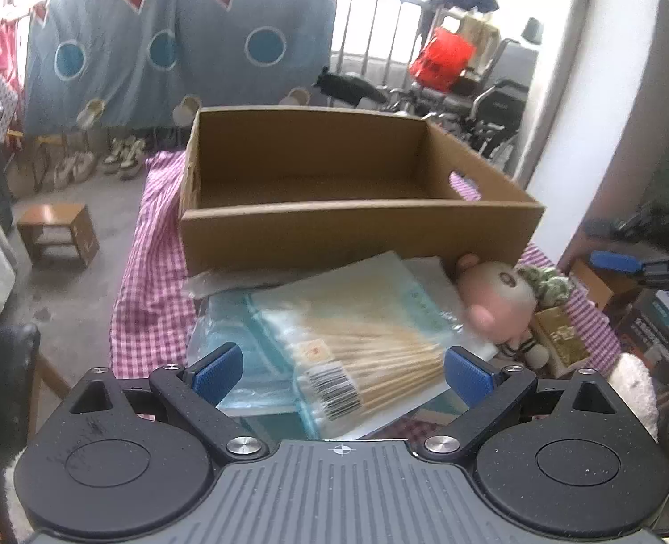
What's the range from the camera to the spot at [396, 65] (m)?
1.636m
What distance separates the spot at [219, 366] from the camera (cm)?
11.3cm
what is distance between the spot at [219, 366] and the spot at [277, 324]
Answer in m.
0.081m
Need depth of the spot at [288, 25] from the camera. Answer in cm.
129.7cm
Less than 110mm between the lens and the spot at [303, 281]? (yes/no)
no
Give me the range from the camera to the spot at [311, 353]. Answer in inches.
7.1in
